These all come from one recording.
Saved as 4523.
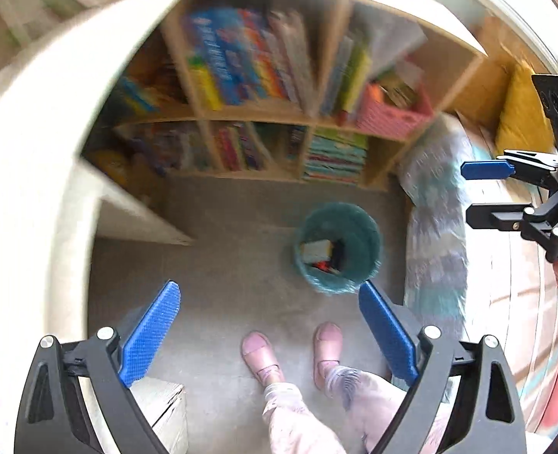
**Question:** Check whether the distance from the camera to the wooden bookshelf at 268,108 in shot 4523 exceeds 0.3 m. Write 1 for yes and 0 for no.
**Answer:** 1

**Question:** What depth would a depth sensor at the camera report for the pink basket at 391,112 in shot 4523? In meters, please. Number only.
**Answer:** 0.450

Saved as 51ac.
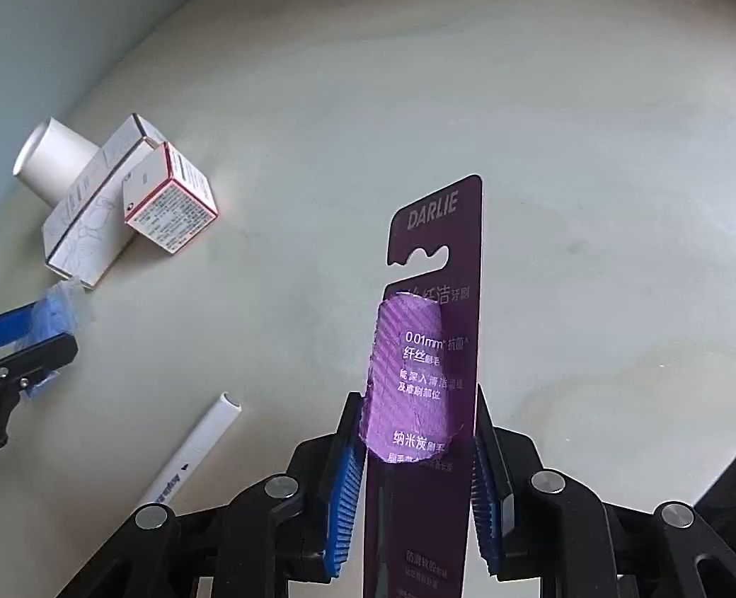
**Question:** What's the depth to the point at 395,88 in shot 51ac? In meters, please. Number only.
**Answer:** 0.224

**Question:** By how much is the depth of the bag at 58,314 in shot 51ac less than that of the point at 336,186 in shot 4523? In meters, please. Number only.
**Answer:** 0.718

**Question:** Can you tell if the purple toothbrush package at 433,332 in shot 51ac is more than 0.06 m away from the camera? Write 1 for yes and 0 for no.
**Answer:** 1

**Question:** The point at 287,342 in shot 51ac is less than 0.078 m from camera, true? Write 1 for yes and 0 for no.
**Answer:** 0

